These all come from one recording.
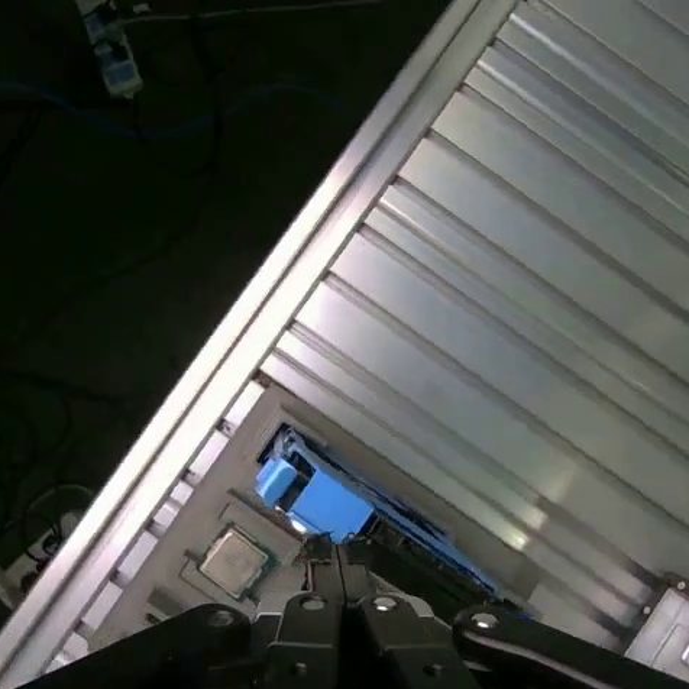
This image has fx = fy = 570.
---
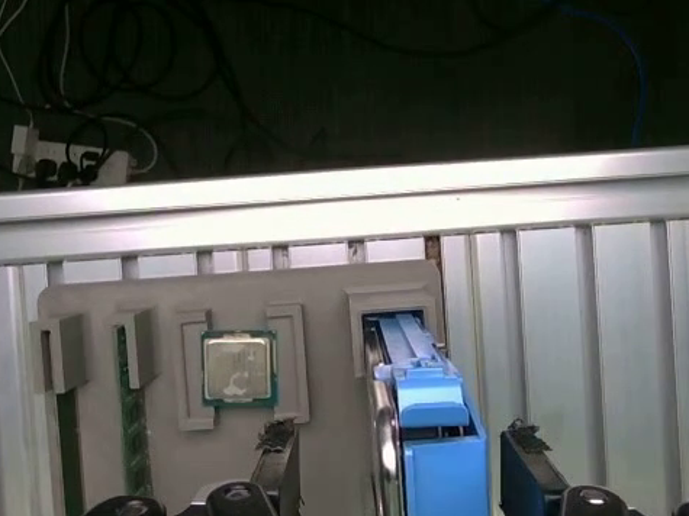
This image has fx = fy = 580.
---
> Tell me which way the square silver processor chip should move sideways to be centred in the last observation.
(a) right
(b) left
a
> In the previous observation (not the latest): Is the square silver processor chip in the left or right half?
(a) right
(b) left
b
